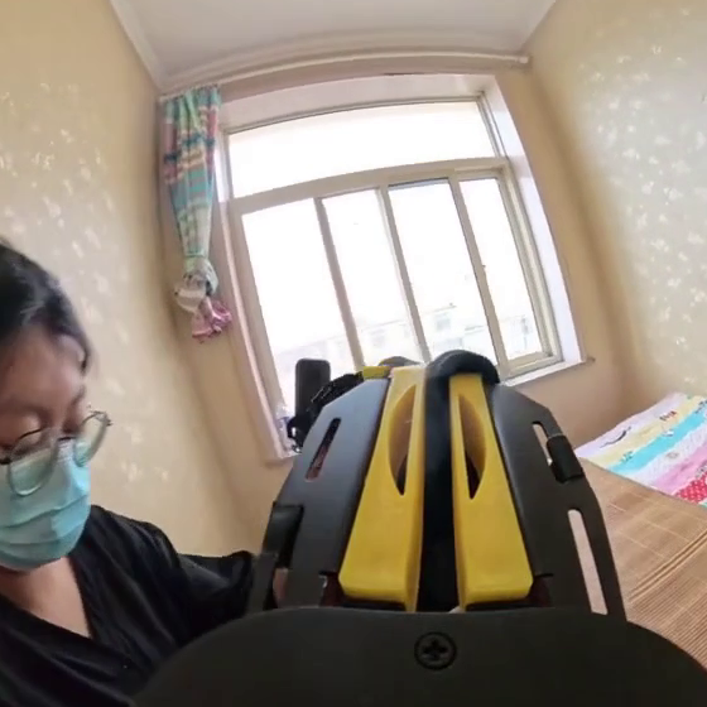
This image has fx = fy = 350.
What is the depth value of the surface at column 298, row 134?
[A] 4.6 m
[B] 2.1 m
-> [B] 2.1 m
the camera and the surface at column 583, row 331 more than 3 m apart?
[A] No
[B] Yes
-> [A] No
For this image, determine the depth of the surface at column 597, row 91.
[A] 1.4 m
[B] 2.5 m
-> [A] 1.4 m
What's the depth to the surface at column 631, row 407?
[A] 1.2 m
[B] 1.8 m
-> [B] 1.8 m
